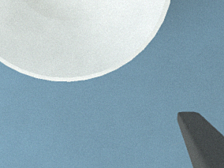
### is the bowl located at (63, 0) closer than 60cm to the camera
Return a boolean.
True

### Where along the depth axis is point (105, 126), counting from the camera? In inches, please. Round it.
13

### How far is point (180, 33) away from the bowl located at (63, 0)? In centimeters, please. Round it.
9

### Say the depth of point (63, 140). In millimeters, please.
331

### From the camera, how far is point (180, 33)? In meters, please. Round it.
0.28

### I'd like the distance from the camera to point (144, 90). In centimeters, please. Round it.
30

